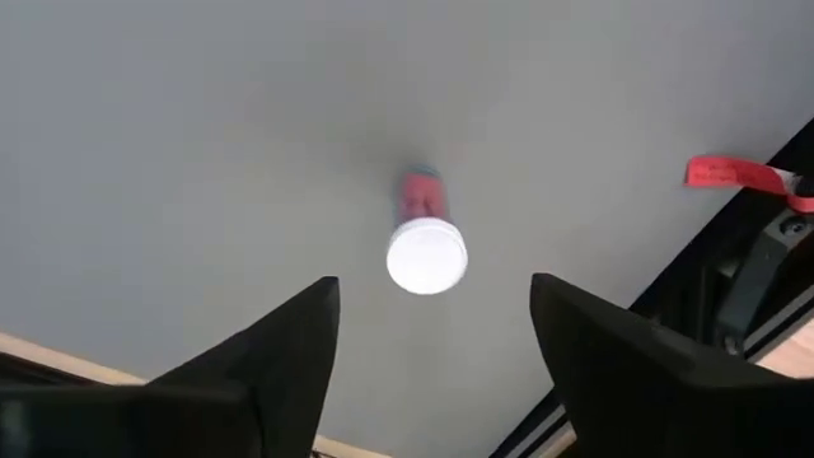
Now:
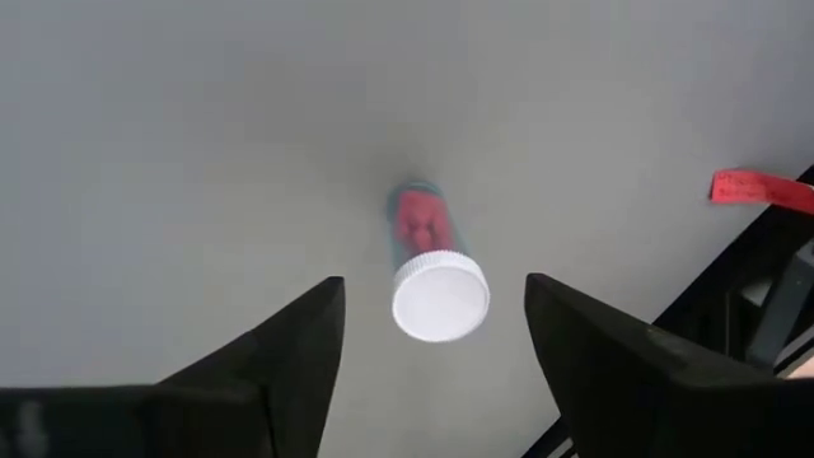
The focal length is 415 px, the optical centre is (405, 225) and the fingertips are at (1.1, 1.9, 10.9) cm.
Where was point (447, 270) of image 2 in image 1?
[433, 232]
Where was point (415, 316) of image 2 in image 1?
[406, 270]
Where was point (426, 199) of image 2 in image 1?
[425, 181]
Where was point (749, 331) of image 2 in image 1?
[719, 299]
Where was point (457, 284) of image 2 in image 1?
[440, 243]
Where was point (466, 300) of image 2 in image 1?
[448, 259]
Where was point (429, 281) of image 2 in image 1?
[417, 241]
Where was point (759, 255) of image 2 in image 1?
[733, 234]
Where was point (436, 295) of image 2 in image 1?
[424, 253]
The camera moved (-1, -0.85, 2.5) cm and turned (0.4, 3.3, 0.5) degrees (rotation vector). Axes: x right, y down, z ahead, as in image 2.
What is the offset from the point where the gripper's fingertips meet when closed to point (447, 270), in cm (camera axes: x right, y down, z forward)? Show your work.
Same point in image 1: (433, 232)
Lens distortion: small
Without the rotation = (433, 232) rotated by (-0.4, -3.3, -0.5) degrees = (409, 235)
Shift in x = 409 - 447 = -38 px
Pixels from centre = 409 - 405 = 4 px
Depth = (focal length * move right - pixels from centre * move ahead) / shift = (415 * (-1) - 4 * 2.5) / (-38) = (-415 - 10) / (-38) = -425 / (-38) = 11.2 cm
Right of the camera = (x - centre x) * depth / focal length = (447 - 405) * 11.2 / 415 = 1.1 cm
Down from the camera = (y - centre y) * depth / focal length = (270 - 225) * 11.2 / 415 = 1.2 cm
From the fingertips = (right, down, depth) - fingertips = (1.1, 1.2, 11.2) - (1.1, 1.9, 10.9) = (0.0, -0.7, 0.3) cm
Between the fingers? yes
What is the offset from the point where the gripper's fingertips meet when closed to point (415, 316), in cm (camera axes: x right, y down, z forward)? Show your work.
Same point in image 1: (406, 270)
Lens distortion: small
Without the rotation = (406, 270) rotated by (-0.4, -3.3, -0.5) degrees = (382, 273)
Shift in y = 273 - 316 = -43 px
Pixels from centre = 273 - 225 = 48 px
Depth = (focal length * move down - pixels from centre * move ahead) / shift = (415 * (-0.85) - 48 * 2.5) / (-43) = (-352.75 - 120) / (-43) = -472.75 / (-43) = 11.0 cm
Right of the camera = (x - centre x) * depth / focal length = (415 - 405) * 11.0 / 415 = 0.3 cm
Down from the camera = (y - centre y) * depth / focal length = (316 - 225) * 11.0 / 415 = 2.4 cm
From the fingertips = (right, down, depth) - fingertips = (0.3, 2.4, 11.0) - (1.1, 1.9, 10.9) = (-0.8, 0.5, 0.1) cm
Between the fingers? yes
